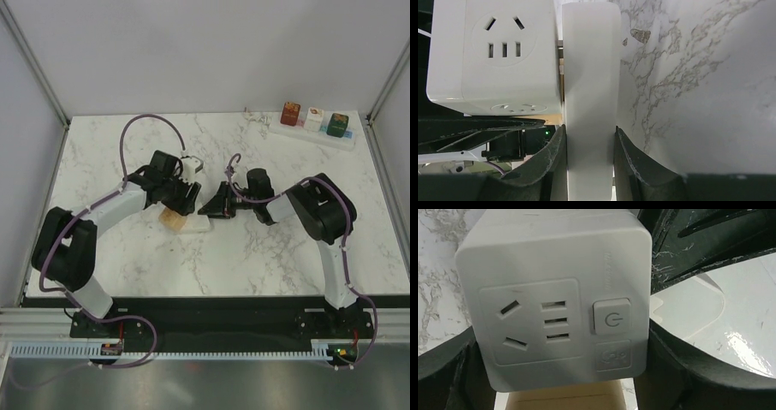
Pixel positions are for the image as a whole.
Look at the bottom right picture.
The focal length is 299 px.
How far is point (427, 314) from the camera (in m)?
0.20
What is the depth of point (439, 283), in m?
0.20
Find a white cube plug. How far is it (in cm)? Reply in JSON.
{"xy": [552, 286], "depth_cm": 9.5}
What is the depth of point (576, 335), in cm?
10.3
